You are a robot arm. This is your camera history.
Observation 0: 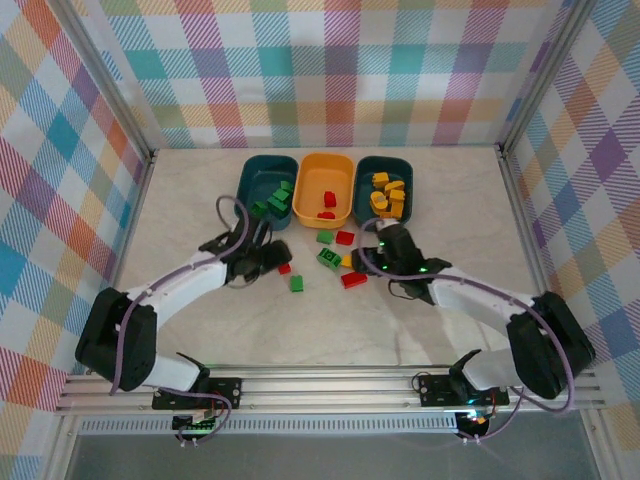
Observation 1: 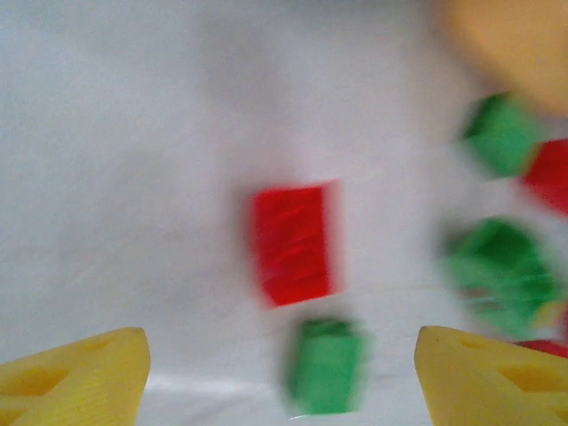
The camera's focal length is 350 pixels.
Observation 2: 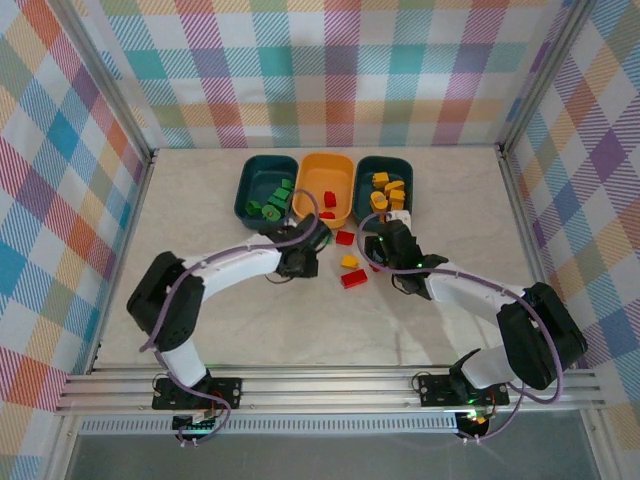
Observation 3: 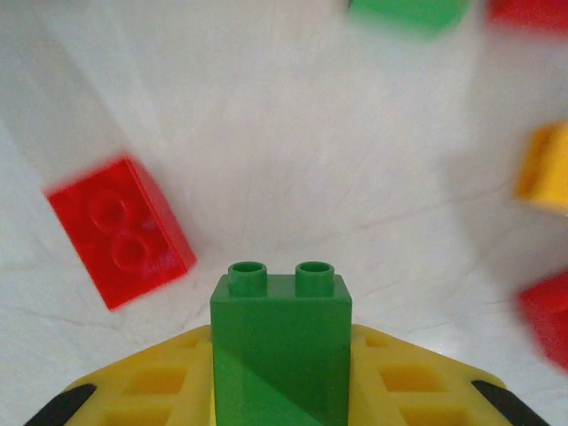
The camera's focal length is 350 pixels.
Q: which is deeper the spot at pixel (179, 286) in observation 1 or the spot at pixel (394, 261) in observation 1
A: The spot at pixel (394, 261) in observation 1, I'd say.
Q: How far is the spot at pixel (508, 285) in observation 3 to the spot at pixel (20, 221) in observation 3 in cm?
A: My estimate is 20.8 centimetres.
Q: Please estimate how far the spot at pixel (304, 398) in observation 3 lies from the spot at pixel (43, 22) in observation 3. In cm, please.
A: Roughly 16.3 centimetres.
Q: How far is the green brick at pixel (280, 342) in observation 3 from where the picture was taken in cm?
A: Depth: 7.8 centimetres.
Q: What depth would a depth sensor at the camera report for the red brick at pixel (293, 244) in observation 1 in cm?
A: It's about 14.2 centimetres away.
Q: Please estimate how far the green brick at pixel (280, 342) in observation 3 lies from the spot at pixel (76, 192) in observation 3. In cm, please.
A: About 9.0 centimetres apart.
